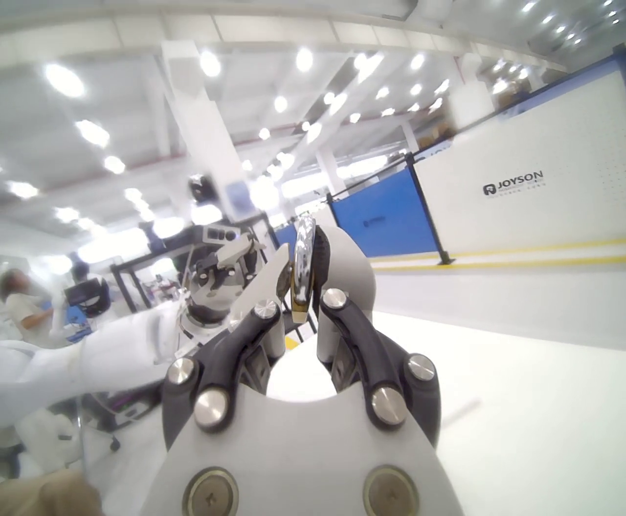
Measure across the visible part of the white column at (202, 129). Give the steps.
True size ≈ 51.3 cm
Endpoints: (183, 137), (223, 122)
Apparent size = sqrt((223 - 183)^2 + (137 - 122)^2) = 43 px
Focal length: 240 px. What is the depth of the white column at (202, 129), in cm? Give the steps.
Distance from the camera = focal length * true size / apparent size = 240 * 51.3 / 43 = 286.3 cm
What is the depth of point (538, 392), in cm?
28.2
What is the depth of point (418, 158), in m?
2.426
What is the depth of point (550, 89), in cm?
128.3
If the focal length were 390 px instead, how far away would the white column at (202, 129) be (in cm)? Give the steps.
Distance from the camera = focal length * true size / apparent size = 390 * 51.3 / 43 = 465.3 cm
